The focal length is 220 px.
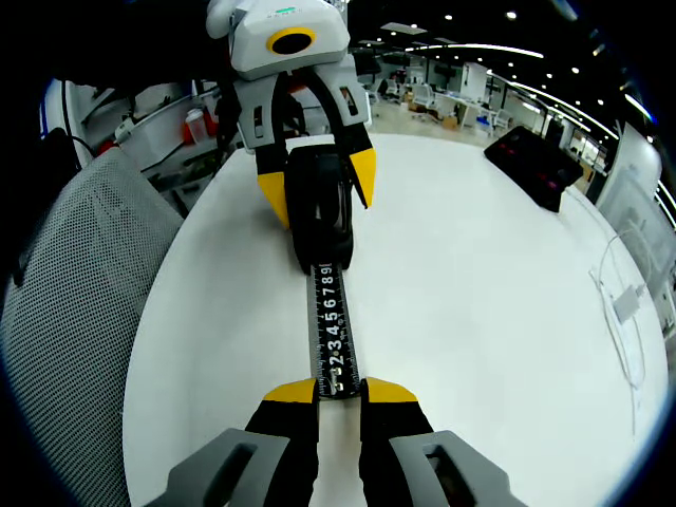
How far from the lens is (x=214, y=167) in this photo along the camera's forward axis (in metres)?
1.042

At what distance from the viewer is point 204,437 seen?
3.79 inches

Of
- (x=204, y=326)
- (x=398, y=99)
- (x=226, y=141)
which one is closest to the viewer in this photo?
(x=204, y=326)

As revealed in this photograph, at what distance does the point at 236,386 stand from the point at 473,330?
177mm

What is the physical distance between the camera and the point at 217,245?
20.8 cm

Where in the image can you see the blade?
[331,331]

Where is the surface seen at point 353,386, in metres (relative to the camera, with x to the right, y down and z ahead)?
(0.008, 0.066, 0.114)

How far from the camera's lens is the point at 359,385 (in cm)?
11.4

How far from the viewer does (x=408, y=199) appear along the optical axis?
0.252 meters

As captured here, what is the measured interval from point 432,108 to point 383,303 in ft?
13.962

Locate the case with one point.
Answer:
(320, 206)

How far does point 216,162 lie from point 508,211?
1342 mm

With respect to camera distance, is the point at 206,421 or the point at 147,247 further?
the point at 147,247

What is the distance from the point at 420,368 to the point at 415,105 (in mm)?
4429

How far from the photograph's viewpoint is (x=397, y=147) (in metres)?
0.370

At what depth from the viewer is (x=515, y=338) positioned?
0.138 meters

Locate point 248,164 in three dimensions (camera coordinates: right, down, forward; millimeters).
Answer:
(-160, -185, 342)

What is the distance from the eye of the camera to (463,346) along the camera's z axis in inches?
5.47

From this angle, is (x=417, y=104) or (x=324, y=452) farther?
(x=417, y=104)
